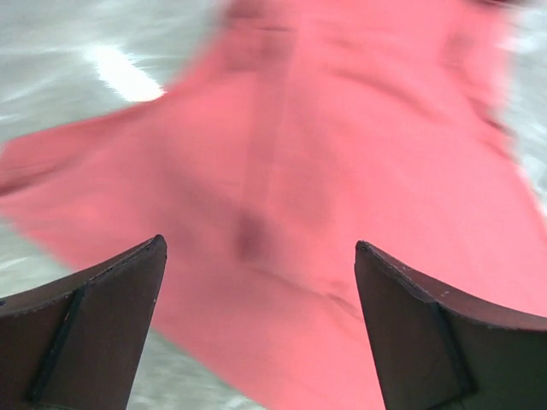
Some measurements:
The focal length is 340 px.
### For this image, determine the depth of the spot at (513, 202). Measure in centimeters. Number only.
37.2

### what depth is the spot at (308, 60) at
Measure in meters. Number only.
0.260

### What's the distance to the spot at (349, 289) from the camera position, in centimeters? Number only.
31.4

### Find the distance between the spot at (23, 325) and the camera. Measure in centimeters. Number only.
6.5

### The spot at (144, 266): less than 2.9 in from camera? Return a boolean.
False

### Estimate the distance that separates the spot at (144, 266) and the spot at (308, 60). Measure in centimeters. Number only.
20.7

